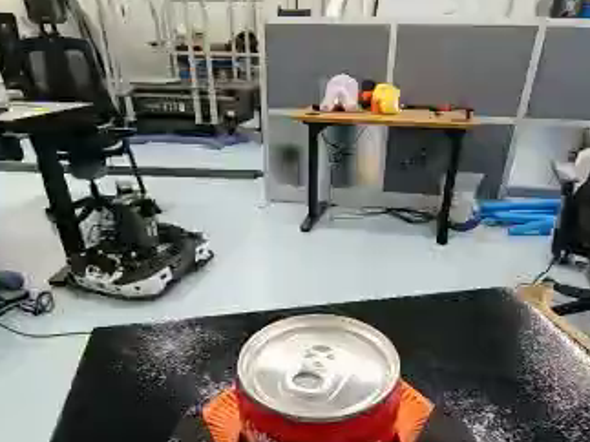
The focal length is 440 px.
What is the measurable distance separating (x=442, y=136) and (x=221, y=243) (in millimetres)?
1607

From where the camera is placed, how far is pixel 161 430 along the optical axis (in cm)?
30.3

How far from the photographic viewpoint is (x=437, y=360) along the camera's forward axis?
37.6 centimetres

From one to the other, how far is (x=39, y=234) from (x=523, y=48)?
319.8 cm

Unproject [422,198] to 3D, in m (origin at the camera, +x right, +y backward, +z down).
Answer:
(0.916, -3.194, -0.147)

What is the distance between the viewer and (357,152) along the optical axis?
3257 millimetres

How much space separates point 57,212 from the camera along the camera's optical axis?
219.3cm

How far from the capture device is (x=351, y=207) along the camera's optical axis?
11.151 feet

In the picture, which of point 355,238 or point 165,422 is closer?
point 165,422

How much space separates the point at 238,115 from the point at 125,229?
3.96 meters

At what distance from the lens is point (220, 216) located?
10.601 ft

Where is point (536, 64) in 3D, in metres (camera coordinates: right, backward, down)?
(1.452, -2.818, -0.913)

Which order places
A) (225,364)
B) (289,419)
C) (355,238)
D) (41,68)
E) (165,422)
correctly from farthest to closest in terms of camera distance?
(355,238), (41,68), (225,364), (165,422), (289,419)

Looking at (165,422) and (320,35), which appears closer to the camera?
(165,422)

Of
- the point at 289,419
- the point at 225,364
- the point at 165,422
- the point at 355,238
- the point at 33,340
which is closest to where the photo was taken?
the point at 289,419

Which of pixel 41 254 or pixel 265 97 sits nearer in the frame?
pixel 41 254

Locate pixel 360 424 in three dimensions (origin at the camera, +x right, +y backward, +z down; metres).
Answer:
(0.021, -0.126, 0.063)

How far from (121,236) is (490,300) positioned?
6.651 ft

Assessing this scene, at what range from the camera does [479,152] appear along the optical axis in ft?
9.97

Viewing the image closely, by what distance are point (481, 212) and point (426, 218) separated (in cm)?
36.5

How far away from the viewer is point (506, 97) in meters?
2.89

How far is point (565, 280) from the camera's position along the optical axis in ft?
7.18

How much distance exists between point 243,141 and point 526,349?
5526mm
